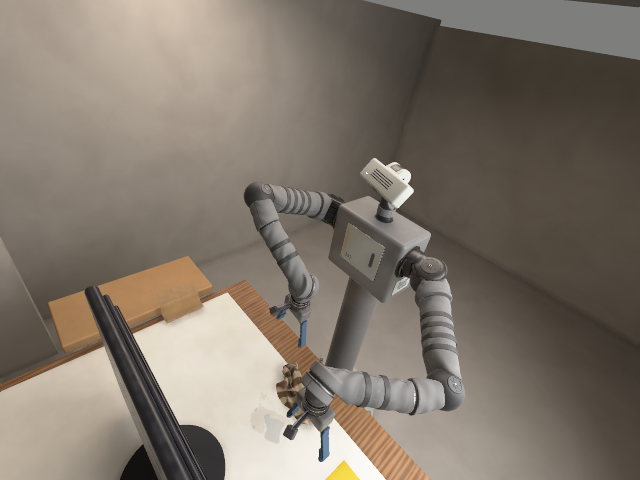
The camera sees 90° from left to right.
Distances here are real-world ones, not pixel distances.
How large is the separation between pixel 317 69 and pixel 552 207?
2.380m

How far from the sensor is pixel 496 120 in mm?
3005

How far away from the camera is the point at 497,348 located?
2.468m

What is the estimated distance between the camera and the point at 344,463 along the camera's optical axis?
100.1cm

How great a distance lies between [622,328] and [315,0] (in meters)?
3.616

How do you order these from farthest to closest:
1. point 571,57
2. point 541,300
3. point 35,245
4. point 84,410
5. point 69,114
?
point 541,300
point 571,57
point 35,245
point 69,114
point 84,410

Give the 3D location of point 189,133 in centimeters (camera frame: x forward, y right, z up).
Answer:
(207.7, -84.5, 68.9)

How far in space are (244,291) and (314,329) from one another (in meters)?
0.960

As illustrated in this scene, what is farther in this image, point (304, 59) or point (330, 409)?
point (304, 59)

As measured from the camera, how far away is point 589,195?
2.667m

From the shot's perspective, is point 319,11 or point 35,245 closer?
point 35,245

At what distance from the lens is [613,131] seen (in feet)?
8.031

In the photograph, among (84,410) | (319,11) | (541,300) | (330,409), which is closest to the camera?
(330,409)

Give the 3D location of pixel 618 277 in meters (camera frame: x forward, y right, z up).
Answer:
(2.688, 2.500, -0.314)

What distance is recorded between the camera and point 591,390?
7.500 ft

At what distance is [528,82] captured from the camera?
2.742 meters

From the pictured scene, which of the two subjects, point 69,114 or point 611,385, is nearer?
point 69,114

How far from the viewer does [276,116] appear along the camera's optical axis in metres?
2.461

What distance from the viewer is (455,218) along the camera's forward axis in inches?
141.35

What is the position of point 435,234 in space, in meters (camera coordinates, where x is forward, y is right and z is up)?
(3.731, 1.343, 0.064)

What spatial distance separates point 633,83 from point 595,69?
265 mm

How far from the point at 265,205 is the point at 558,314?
10.165 feet

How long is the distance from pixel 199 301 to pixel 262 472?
73.2 cm
